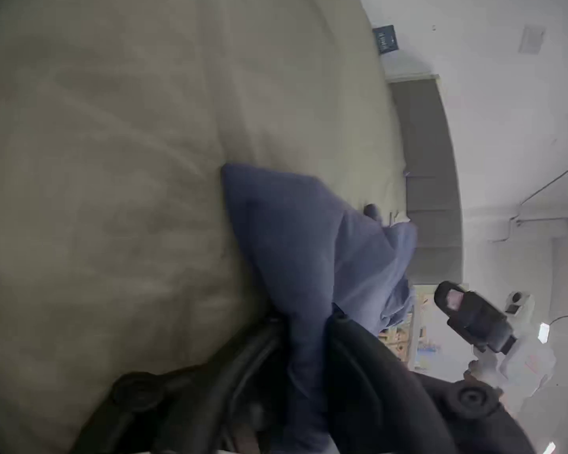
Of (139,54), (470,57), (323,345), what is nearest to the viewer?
(139,54)

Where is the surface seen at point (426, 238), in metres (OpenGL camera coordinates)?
(0.605, -0.058, -0.833)

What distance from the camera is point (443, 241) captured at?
31.33 inches

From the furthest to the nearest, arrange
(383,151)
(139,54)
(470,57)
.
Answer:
(470,57)
(383,151)
(139,54)

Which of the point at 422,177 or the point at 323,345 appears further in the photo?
the point at 422,177

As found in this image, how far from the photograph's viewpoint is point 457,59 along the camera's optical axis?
29.49 inches

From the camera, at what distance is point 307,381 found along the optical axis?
8.2 centimetres

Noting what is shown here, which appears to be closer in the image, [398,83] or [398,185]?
[398,185]

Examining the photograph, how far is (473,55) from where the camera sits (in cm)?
67.9

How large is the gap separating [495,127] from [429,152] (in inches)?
46.40

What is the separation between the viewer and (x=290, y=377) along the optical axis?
8.4 cm

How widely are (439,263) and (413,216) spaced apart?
0.24 metres

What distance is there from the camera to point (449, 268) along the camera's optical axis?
0.77m

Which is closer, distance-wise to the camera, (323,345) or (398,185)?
(323,345)

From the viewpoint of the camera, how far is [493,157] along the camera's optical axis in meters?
1.57

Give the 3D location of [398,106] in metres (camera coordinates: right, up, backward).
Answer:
(0.596, 0.641, -0.970)

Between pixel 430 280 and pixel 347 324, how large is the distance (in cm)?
95.1

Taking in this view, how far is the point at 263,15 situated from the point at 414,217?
0.98 m

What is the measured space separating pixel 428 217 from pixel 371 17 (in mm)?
998

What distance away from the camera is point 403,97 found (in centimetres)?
96.4

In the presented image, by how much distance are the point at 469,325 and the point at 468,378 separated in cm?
10.6

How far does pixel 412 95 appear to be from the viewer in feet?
3.09

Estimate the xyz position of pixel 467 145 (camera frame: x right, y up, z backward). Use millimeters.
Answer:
(1710, 752, -1526)
